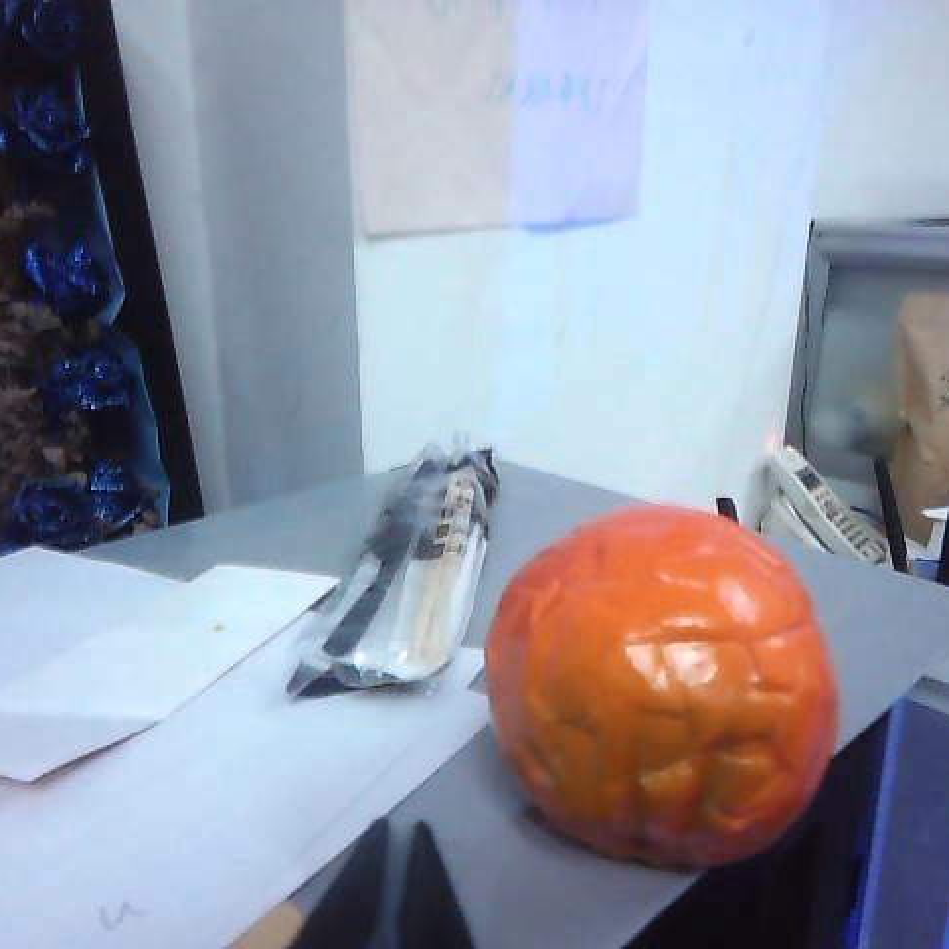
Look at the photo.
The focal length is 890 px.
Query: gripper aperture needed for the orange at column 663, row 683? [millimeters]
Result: Around 70 millimeters.
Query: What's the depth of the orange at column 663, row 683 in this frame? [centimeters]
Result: Around 16.7 centimeters.
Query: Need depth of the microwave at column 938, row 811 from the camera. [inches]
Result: Around 10.9 inches.
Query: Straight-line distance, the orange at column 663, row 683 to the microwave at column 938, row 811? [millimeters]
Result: Around 166 millimeters.
